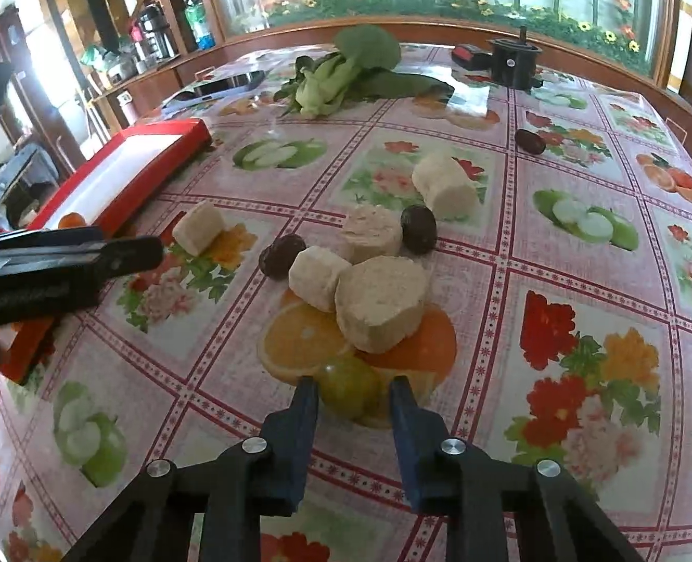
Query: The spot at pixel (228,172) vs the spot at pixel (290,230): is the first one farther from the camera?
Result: yes
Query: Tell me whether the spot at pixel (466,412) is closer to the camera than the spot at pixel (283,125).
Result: yes
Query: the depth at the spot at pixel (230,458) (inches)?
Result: Somewhere near 2.7 inches.
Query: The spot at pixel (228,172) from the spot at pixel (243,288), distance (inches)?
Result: I'd say 5.0 inches.
